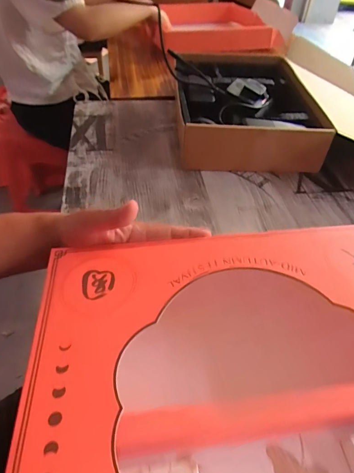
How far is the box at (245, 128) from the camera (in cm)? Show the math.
Edge pixels: (176, 130), (335, 130)
Real span ≈ 31.6 cm
Span in the image = 335 − 176 = 159 px
Focal length ≈ 340 px
Distance = focal length × real span / span in the image = 340 × 31.6 / 159 = 67.6 cm
